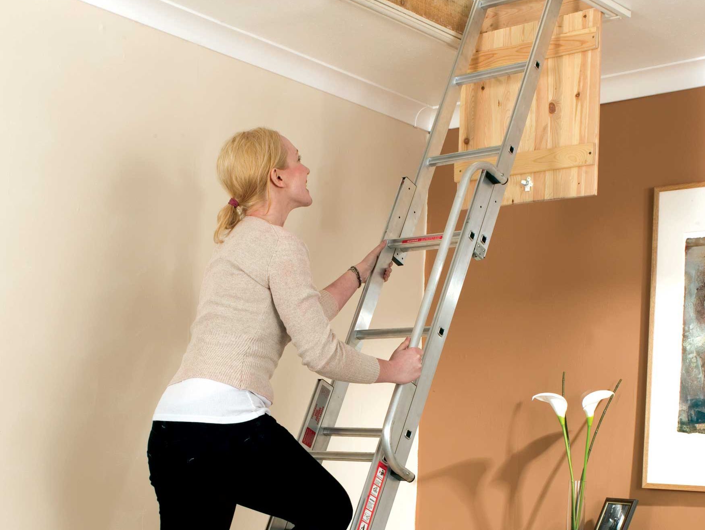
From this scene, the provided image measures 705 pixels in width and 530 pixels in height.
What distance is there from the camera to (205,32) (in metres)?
2.96

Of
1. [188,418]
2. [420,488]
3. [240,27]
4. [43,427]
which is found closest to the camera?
[188,418]

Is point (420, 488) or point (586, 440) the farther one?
point (420, 488)

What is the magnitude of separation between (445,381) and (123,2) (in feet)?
6.66

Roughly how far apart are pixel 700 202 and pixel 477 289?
3.30 feet

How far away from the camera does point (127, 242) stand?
2724 mm

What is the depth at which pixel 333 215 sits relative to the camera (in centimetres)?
343

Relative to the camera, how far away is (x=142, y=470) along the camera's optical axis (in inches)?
108

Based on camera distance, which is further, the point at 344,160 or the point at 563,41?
the point at 344,160

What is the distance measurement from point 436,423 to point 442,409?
0.22 feet

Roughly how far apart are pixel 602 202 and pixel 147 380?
186 centimetres

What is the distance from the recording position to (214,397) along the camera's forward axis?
6.05 feet

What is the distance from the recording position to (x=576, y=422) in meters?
3.19

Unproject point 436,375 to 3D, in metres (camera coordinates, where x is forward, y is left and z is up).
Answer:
(3.63, -0.37, -0.49)

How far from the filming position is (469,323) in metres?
3.60

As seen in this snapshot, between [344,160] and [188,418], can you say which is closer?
[188,418]

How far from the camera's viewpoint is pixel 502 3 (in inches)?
110

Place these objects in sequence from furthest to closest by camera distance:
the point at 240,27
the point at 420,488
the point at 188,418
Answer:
the point at 420,488
the point at 240,27
the point at 188,418

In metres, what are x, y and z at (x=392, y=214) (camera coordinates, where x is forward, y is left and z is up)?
(2.57, -0.12, 0.16)

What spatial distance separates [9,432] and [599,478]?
6.81ft

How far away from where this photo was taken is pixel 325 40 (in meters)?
3.09

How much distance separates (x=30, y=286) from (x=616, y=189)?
217 cm

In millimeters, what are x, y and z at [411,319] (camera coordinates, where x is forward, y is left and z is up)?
(3797, -274, -253)
